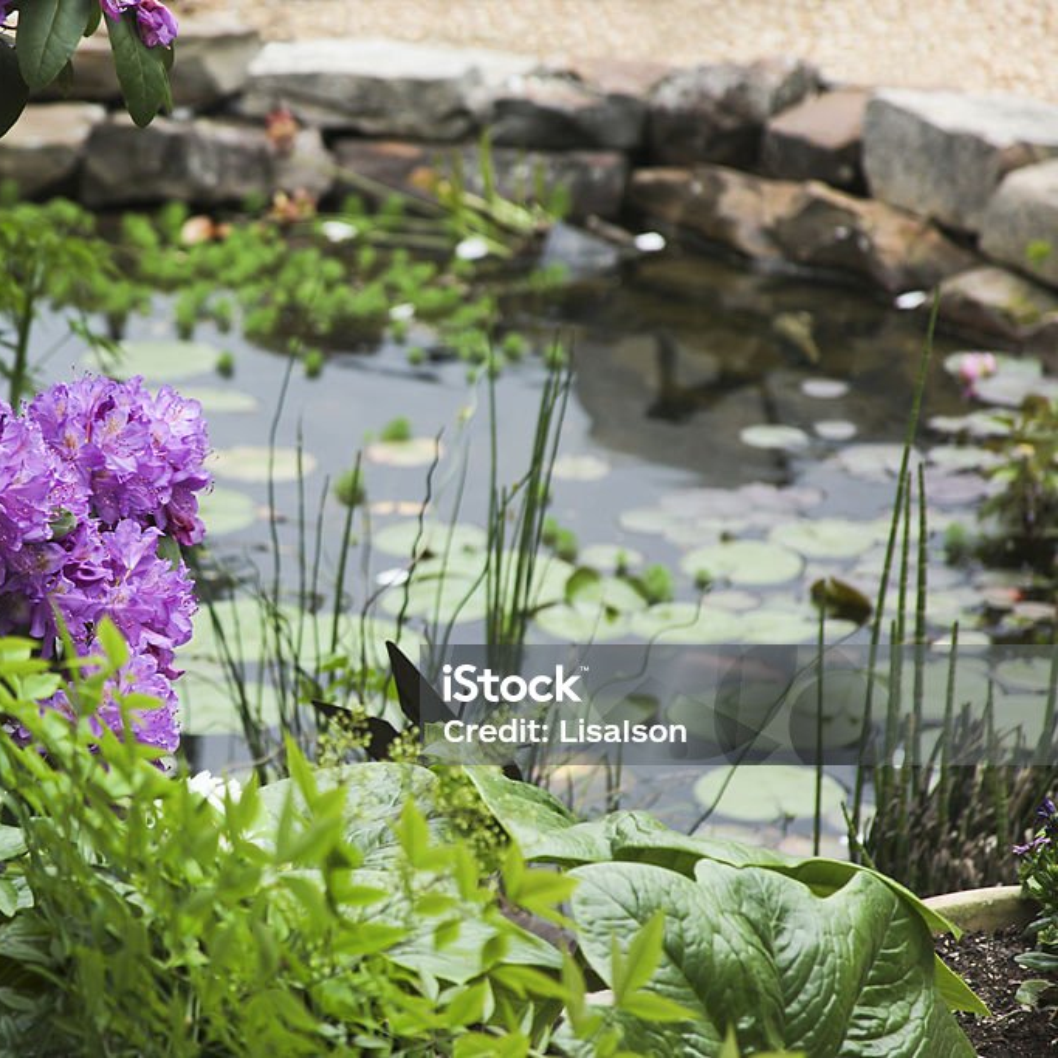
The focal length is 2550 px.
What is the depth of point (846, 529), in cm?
399.5
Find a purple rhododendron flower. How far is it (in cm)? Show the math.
Position in the image: (130, 449)
Endpoints: (53, 388), (203, 524)
Apparent size = √((203 − 53)² + (524 − 388)²) = 202 px
Real size ≈ 16.0 cm
Depth = focal length × real size ÷ apparent size = 2550 × 16.0 ÷ 202 = 202.0 cm
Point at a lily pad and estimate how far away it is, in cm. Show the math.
Position in the image: (766, 792)
Endpoints: (696, 790), (848, 795)
Apparent size = √((848 − 696)² + (795 − 790)²) = 152 px
Real size ≈ 18.6 cm
Depth = focal length × real size ÷ apparent size = 2550 × 18.6 ÷ 152 = 312.0 cm
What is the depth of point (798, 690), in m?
3.27
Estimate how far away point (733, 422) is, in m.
4.58
